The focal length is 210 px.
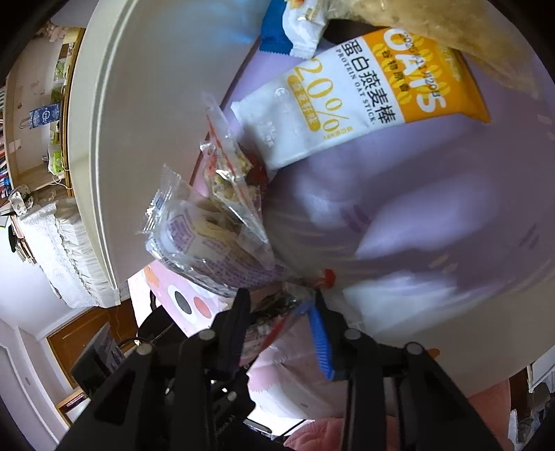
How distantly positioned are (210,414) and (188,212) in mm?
87

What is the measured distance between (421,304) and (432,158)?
3.23 inches

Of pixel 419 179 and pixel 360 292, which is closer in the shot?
pixel 419 179

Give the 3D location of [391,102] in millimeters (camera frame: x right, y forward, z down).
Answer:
(43, 60, -52)

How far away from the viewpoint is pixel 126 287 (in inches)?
71.61

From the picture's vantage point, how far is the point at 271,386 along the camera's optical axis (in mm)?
253

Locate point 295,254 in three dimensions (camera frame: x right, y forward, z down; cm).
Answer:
(1.1, 13.6, 1.0)

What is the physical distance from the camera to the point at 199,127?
119 millimetres

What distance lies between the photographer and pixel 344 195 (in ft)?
0.344

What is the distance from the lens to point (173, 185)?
0.094 m

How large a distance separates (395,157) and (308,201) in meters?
0.054

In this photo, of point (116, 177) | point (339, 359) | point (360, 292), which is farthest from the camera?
point (360, 292)

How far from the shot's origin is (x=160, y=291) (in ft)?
1.085

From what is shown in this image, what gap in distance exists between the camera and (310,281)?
0.454ft

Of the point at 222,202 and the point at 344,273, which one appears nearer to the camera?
the point at 222,202

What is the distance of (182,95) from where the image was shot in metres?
0.086

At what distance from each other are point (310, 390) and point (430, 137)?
0.869 ft
